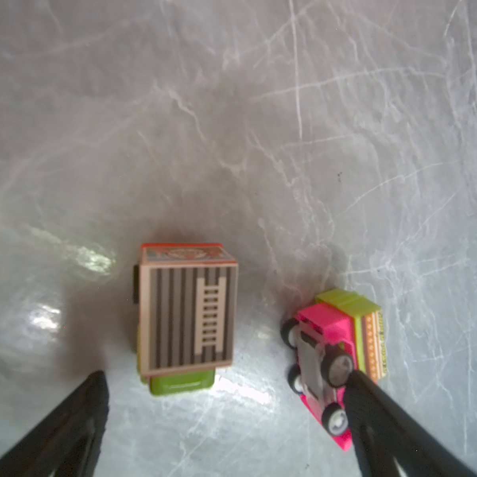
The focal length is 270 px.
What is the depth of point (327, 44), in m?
0.110
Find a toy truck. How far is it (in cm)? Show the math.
Location: (186, 275)
Edges: (138, 319), (235, 319)
Apparent size = 235 - 138 = 97 px
Actual size ≈ 2.7 cm
Distance from the camera = focal length * actual size / apparent size = 270 * 2.7 / 97 = 7.5 cm
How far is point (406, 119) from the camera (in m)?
0.125
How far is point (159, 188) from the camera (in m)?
0.100
